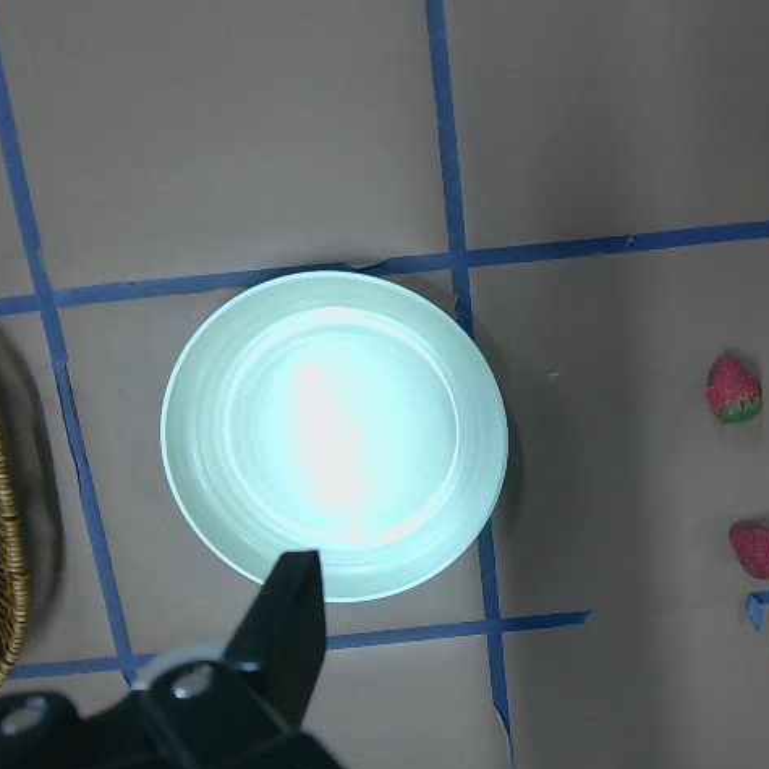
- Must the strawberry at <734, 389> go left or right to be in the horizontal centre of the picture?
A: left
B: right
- A
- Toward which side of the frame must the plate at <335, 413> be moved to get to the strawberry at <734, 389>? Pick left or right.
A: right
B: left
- A
